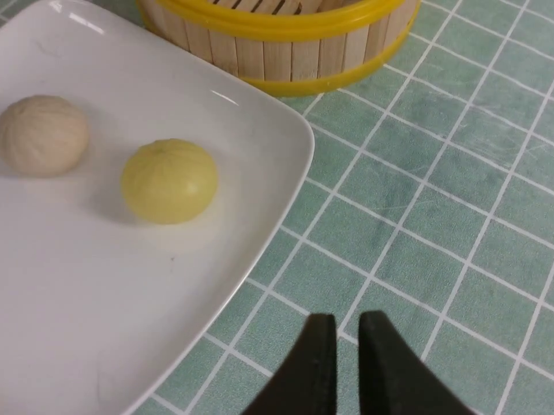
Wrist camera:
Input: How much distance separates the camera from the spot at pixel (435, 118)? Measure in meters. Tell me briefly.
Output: Approximately 0.361 m.
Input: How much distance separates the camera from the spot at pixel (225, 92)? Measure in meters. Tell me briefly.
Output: Approximately 0.353 m.
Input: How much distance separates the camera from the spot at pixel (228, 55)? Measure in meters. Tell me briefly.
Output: Approximately 0.345 m.
